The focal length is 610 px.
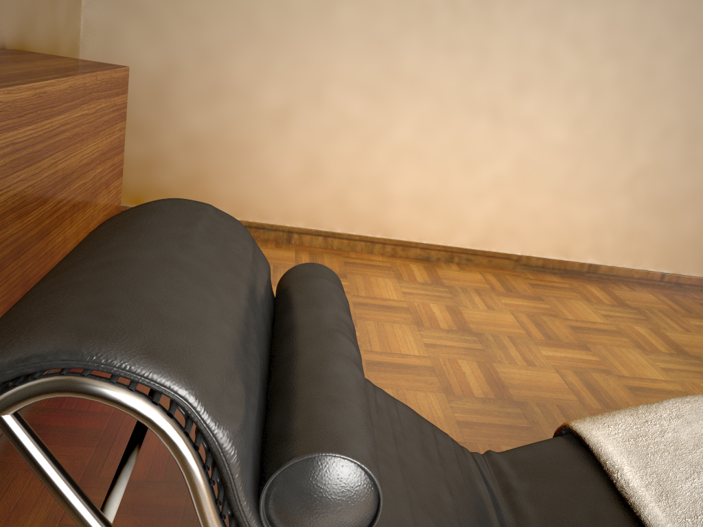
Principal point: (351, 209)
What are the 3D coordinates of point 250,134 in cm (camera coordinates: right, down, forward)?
(-53, -39, 320)

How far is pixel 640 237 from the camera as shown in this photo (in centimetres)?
357

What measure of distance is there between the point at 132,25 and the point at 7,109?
1.83 metres

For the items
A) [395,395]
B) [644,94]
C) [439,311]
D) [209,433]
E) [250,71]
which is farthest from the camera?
[644,94]

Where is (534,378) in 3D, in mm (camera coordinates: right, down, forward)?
(699, 648, 2318)

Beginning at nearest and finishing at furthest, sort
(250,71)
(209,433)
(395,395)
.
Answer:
(209,433) < (395,395) < (250,71)

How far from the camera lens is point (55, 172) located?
168 cm

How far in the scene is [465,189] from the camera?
339 centimetres

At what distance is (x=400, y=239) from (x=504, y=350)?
1077mm

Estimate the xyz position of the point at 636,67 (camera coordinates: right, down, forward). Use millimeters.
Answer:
(1545, -768, 3292)

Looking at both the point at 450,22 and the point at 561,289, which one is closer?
the point at 450,22

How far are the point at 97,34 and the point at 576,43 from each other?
8.08 ft

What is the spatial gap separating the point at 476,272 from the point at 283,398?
2790mm

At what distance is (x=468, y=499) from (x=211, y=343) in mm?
664

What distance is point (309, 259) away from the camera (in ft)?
10.4

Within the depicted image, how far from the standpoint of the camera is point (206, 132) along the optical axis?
318cm

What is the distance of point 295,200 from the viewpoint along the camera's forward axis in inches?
131

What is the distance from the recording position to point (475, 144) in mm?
3329

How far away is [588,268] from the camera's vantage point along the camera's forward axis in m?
3.59

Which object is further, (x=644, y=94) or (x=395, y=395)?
(x=644, y=94)

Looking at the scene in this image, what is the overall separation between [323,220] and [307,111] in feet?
2.00

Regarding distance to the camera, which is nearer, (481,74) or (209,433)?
(209,433)

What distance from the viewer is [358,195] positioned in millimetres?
3349
